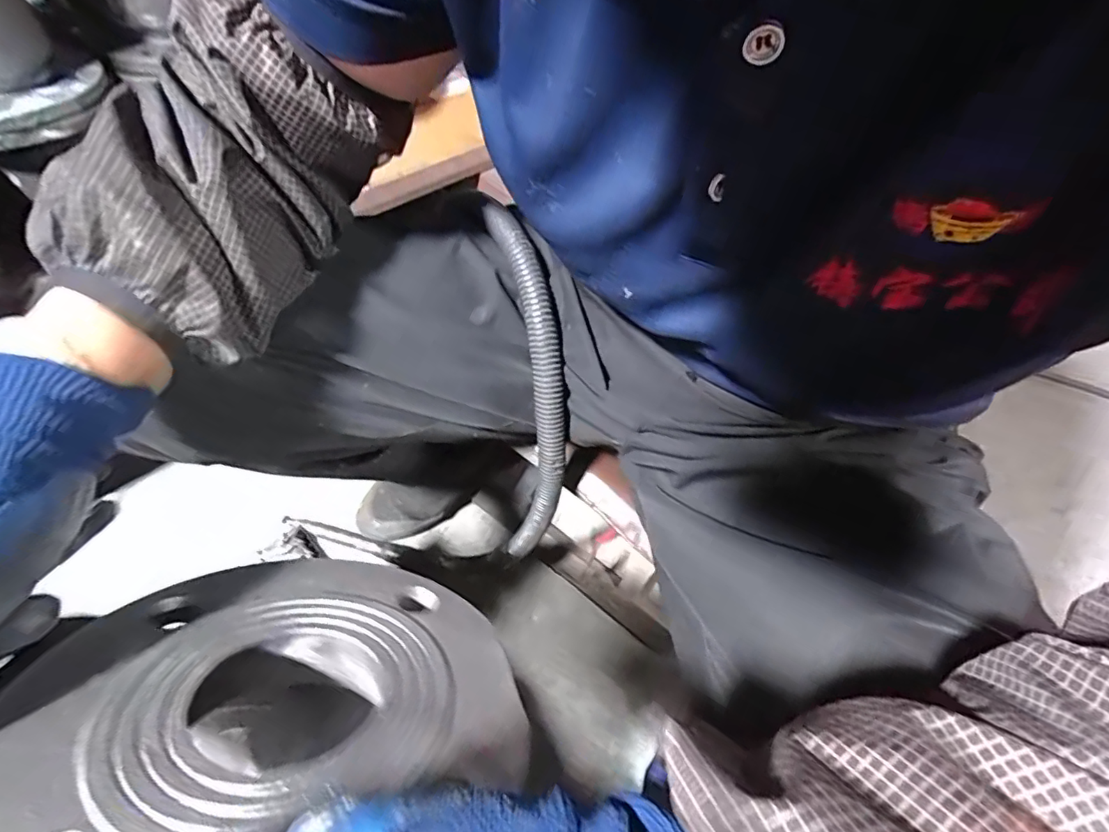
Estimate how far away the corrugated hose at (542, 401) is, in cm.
41.6
